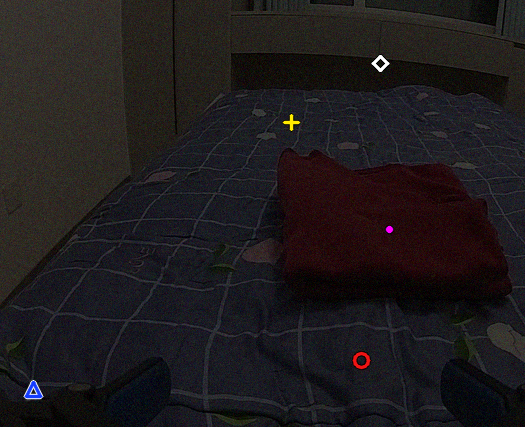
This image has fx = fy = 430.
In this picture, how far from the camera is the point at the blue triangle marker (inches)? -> about 9.2 inches
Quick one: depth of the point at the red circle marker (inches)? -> about 10.1 inches
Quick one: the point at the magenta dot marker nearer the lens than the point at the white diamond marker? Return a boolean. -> true
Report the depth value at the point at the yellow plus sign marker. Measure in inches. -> about 37.2 inches
